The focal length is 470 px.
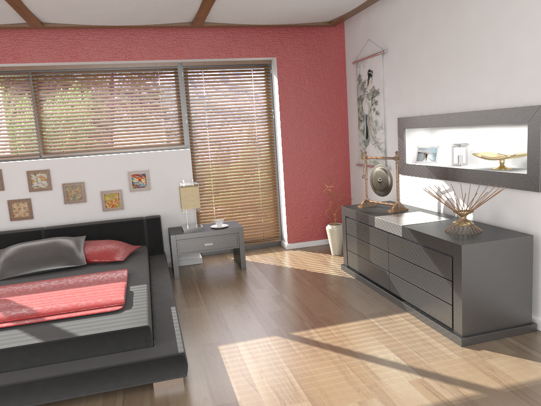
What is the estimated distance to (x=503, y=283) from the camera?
280 centimetres

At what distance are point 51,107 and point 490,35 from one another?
3.99m

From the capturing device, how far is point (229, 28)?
482cm

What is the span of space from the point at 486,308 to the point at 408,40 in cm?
234

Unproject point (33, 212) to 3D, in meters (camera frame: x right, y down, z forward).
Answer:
(-2.26, 0.09, 4.47)

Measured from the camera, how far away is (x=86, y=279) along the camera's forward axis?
3419mm

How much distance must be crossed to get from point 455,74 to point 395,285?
1.61m

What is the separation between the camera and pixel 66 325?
2.66m

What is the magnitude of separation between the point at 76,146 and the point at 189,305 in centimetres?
219

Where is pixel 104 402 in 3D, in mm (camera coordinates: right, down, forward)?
(-853, 1025, 2414)

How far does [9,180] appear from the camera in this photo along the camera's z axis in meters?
4.38

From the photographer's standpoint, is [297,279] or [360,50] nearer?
[297,279]

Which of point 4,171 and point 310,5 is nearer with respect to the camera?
point 310,5

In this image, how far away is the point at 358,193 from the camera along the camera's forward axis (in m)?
5.23

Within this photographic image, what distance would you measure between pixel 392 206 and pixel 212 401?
240 cm

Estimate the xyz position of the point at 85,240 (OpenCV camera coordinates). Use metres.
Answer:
(-1.76, 0.35, 4.44)

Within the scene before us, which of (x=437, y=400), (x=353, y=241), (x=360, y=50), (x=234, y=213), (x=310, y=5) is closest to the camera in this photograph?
(x=437, y=400)

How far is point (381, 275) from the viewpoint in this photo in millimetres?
3682

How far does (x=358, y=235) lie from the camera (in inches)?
158

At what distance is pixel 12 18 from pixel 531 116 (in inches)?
155

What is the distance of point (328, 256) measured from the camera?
4.90 metres

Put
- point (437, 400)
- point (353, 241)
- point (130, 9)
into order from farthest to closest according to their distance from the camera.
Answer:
point (353, 241), point (130, 9), point (437, 400)

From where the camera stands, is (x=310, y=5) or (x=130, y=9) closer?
(x=130, y=9)
